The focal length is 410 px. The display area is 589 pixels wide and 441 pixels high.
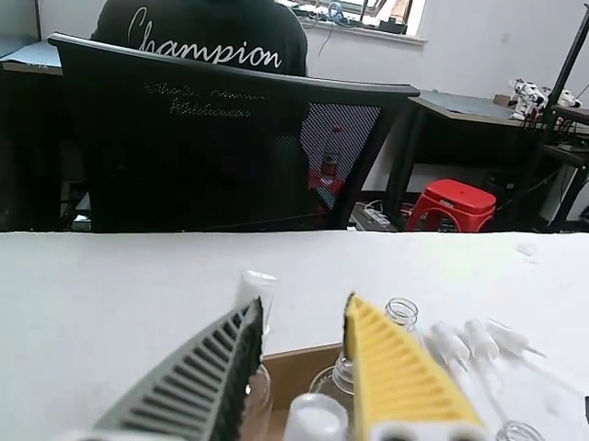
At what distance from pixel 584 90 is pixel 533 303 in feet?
7.52

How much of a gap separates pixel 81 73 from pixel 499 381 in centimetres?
55.7

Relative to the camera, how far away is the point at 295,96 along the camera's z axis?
549 millimetres

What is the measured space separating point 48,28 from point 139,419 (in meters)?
2.12

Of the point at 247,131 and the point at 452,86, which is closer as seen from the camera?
the point at 247,131

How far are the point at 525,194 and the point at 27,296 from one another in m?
2.18

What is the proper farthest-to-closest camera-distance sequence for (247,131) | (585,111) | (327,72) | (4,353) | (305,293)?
(327,72), (585,111), (247,131), (305,293), (4,353)

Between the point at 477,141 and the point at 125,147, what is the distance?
6.558ft

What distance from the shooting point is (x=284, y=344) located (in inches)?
15.14

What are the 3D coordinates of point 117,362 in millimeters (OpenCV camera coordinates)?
(-142, 112, 332)

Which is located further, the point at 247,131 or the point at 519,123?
the point at 519,123

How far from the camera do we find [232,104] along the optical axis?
549 mm

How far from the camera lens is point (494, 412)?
348 mm

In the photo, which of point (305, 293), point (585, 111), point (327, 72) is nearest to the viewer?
point (305, 293)

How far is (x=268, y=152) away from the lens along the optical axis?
2.018ft

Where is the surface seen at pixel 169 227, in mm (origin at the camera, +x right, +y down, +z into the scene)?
(-203, 9, 673)

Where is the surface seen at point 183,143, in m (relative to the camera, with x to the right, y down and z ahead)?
(-0.157, -0.110, 0.583)

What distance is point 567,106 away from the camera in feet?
6.00

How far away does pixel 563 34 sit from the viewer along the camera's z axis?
7.245 ft

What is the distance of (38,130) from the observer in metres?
1.53

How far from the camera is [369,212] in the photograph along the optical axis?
7.248 feet

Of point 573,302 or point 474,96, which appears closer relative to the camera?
point 573,302

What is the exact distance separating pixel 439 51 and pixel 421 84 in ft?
0.57
